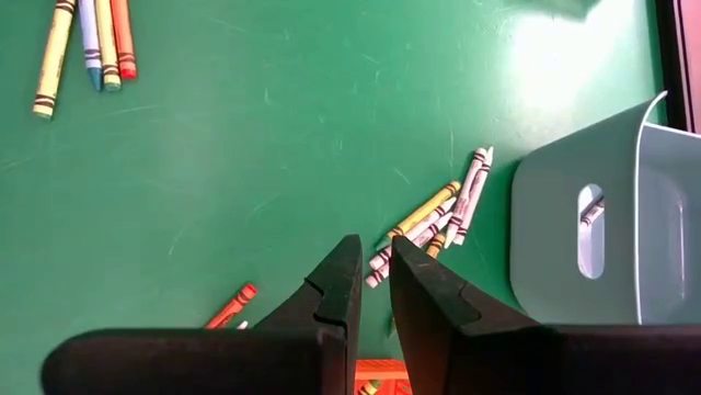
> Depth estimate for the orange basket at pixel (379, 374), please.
Around 21.9 cm.
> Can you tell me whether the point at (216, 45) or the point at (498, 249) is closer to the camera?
Going with the point at (216, 45).
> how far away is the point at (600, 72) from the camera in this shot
It's 37.5 cm away.
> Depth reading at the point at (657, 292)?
Close to 37.0 cm.
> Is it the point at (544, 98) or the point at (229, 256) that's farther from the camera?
The point at (544, 98) is the farther one.
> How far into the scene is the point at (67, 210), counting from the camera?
That's 21.3 cm.
